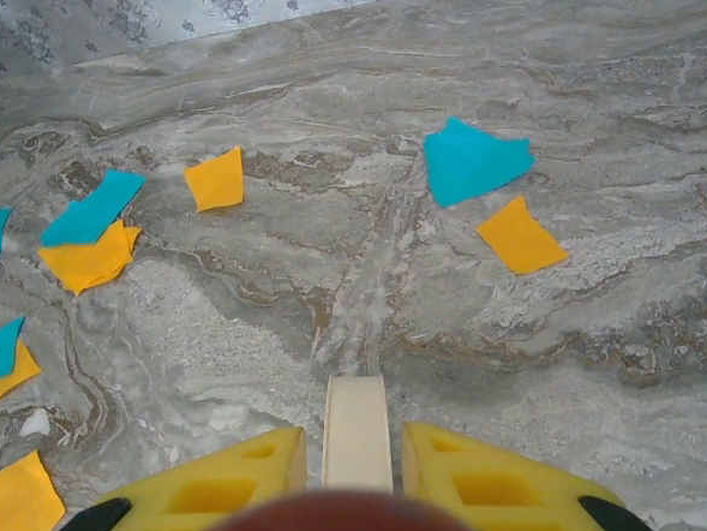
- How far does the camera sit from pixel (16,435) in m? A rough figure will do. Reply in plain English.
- About 0.30 meters.
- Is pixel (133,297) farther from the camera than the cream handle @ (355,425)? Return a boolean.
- true
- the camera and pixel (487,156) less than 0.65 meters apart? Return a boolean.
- true
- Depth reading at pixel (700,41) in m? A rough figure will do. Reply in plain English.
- Roughly 0.37 meters.
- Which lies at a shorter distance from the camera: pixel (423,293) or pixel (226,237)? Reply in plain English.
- Pixel (423,293) is closer.
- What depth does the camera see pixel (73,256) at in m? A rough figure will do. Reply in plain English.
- The camera is 0.37 meters from pixel (73,256).
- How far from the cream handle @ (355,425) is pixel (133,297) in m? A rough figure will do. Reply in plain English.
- About 0.24 meters apart.
